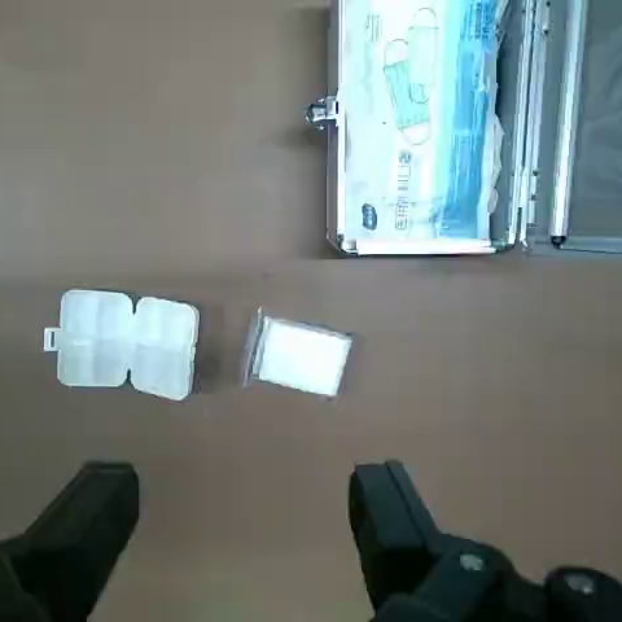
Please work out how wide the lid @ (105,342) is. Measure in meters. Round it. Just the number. 0.10
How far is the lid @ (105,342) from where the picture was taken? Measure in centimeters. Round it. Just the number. 57
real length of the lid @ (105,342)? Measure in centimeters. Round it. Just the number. 17
